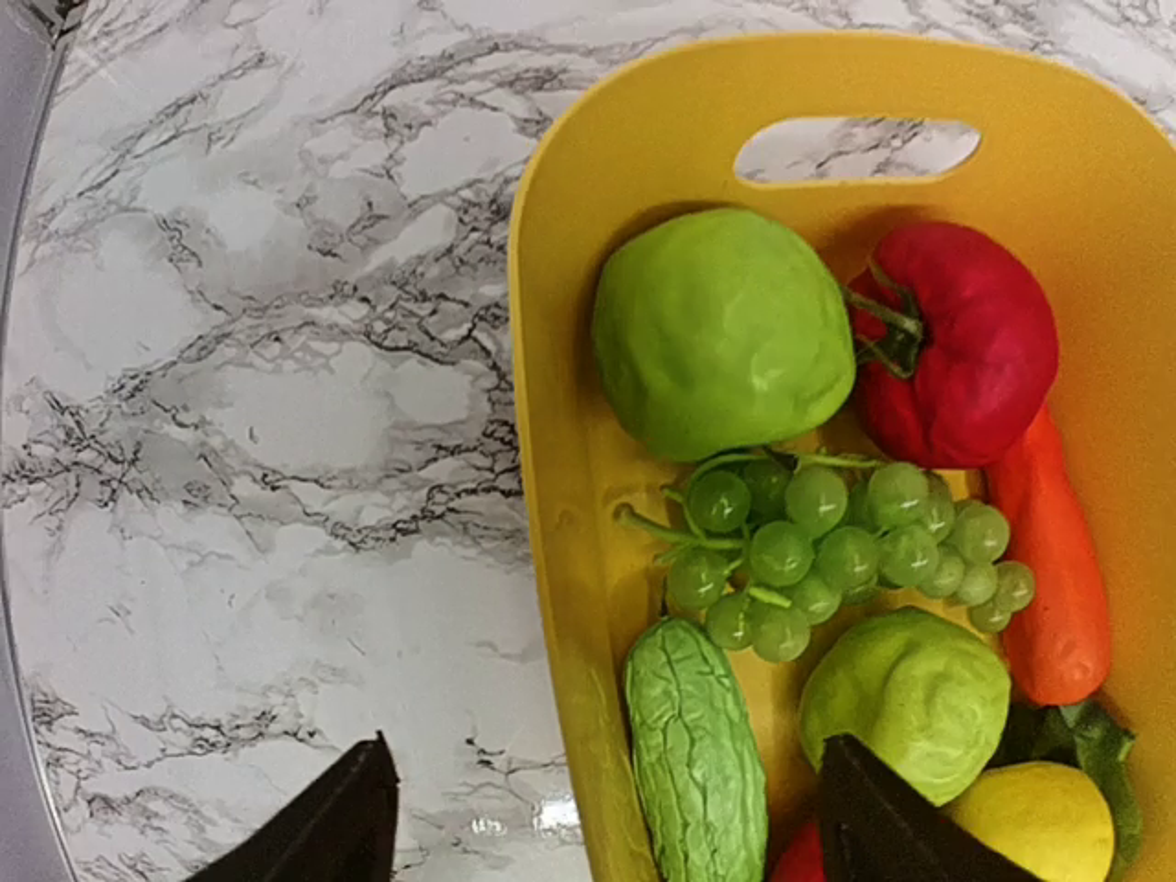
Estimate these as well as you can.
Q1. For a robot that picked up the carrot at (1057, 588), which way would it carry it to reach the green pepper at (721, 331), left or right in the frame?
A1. Left

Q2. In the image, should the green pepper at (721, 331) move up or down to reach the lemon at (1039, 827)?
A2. Down

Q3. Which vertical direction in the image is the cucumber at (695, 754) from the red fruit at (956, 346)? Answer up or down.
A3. Down

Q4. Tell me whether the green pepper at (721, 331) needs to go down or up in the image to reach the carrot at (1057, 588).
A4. Down

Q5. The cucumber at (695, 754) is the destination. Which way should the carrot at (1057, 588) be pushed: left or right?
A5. Left

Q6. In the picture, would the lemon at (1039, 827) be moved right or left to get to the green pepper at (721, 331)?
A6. Left

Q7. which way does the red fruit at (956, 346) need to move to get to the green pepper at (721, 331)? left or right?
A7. Left

